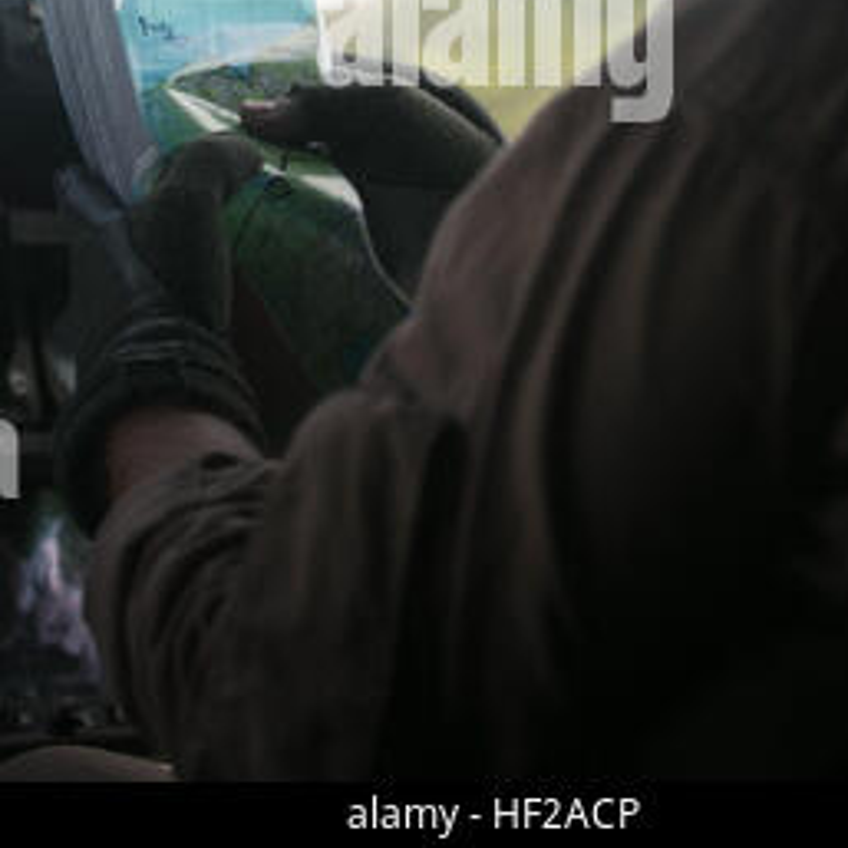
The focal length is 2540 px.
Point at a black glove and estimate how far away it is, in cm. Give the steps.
Pixel: (150, 308)
Endpoints: (94, 529), (196, 140)
Apparent size = √((196 − 94)² + (529 − 140)²) = 402 px
True size ≈ 18.0 cm
Distance from the camera = focal length × true size ÷ apparent size = 2540 × 18.0 ÷ 402 = 113.7 cm
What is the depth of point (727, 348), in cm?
86.9
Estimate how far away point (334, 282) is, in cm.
121.3
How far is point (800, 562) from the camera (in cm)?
88.3
